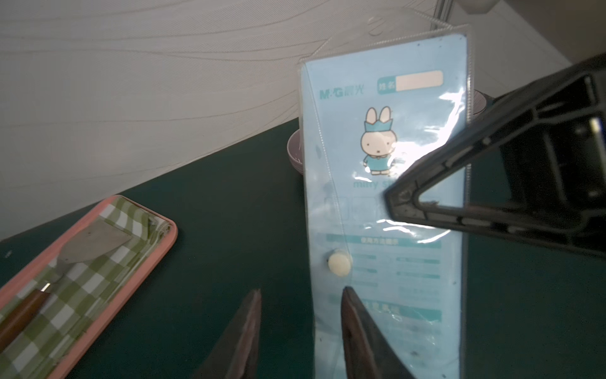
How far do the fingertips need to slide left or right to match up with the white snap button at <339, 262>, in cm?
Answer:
right by 2.2 centimetres
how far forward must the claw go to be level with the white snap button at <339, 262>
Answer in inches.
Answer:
about 1.0 inches
